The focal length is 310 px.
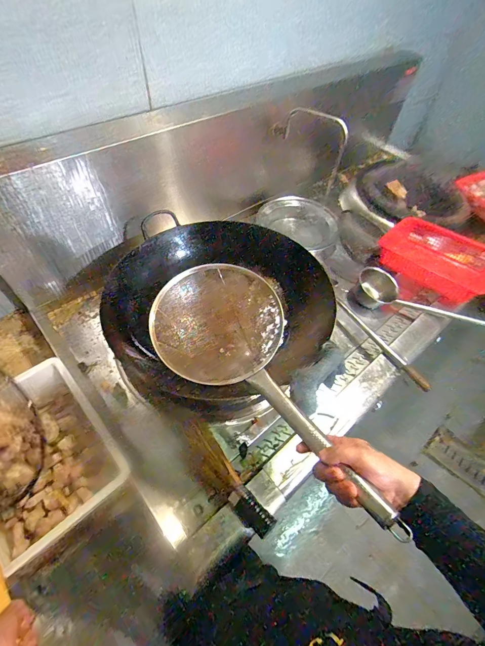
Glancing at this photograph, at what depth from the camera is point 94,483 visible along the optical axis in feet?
2.272

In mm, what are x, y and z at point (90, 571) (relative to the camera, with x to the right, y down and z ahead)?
(-261, 428, 534)

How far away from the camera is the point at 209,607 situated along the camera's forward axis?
52.7 centimetres

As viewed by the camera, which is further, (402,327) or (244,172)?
(244,172)

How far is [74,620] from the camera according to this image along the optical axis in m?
0.480

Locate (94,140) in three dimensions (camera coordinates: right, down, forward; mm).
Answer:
(-427, -526, 895)

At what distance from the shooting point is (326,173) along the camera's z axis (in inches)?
44.67

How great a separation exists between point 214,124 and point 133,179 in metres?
0.381

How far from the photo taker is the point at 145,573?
1.823 ft

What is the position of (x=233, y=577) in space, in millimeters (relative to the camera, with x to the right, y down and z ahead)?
(-17, 456, 557)

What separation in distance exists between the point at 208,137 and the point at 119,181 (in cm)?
39.1

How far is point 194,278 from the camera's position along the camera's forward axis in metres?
0.712

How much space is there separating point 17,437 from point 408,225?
1405mm

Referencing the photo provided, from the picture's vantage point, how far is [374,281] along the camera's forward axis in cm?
105.0

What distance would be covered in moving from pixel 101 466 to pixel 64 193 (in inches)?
25.82

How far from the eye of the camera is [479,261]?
3.697 ft

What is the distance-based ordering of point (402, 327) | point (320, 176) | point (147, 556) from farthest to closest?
1. point (320, 176)
2. point (402, 327)
3. point (147, 556)

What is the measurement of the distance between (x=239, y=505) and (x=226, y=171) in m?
1.144

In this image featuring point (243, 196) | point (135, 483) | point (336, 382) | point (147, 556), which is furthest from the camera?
point (243, 196)

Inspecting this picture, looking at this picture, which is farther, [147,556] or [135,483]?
[135,483]

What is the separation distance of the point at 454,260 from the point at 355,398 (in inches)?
28.49

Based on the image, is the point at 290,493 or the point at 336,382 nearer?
the point at 290,493

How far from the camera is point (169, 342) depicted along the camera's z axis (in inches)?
26.23
